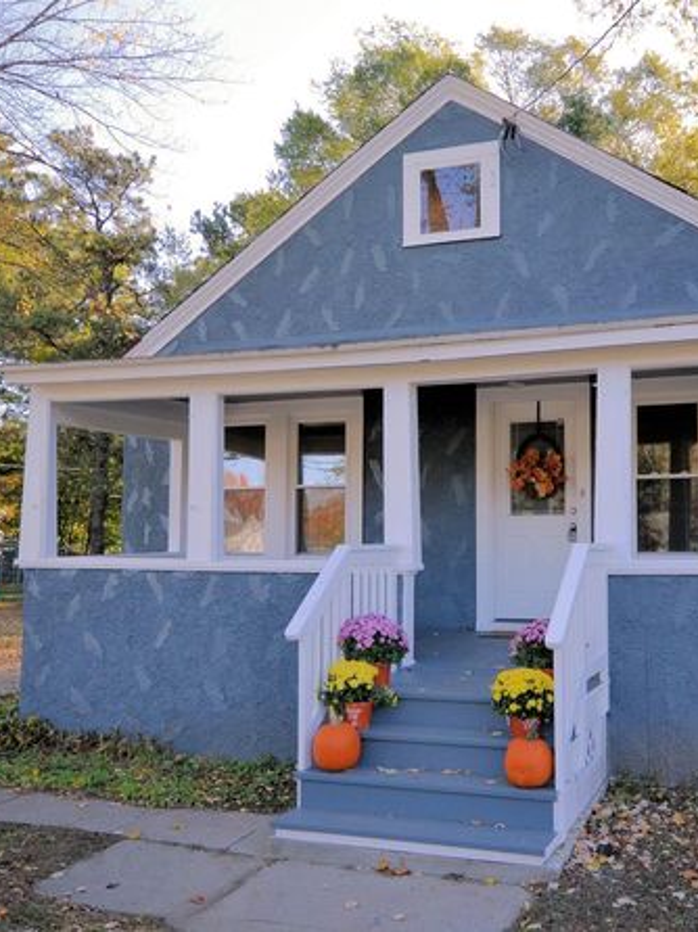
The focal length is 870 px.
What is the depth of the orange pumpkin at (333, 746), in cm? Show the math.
Endpoints: (336, 720), (336, 772)
True span: about 30.5 cm
Span in the image = 772 - 720 = 52 px
Depth = focal length * true span / span in the image = 870 * 30.5 / 52 = 510.3 cm
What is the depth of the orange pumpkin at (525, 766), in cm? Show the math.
Endpoints: (528, 738), (528, 789)
True span: about 26.9 cm
Span in the image = 789 - 738 = 51 px
Depth = focal length * true span / span in the image = 870 * 26.9 / 51 = 458.9 cm
